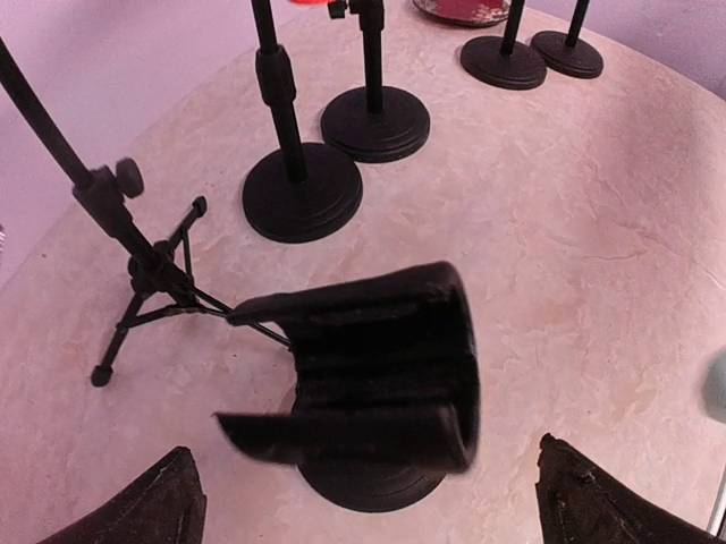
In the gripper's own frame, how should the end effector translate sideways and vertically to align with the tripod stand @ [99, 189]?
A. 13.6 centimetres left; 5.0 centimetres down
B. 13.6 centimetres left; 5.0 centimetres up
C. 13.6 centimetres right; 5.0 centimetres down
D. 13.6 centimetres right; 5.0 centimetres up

B.

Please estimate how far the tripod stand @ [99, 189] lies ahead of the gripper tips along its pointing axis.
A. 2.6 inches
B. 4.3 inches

B.

